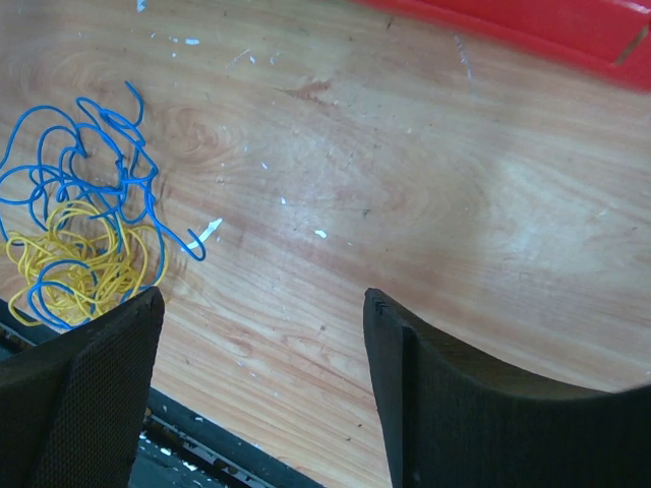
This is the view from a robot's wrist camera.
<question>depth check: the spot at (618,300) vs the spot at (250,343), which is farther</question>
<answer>The spot at (250,343).</answer>
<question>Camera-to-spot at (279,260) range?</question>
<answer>9.3 inches.</answer>
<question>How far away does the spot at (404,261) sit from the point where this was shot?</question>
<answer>8.6 inches.</answer>
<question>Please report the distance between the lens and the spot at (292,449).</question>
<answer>9.9 inches.</answer>
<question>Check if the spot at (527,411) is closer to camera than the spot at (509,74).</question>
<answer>Yes.</answer>
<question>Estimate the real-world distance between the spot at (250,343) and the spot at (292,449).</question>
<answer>2.6 inches.</answer>
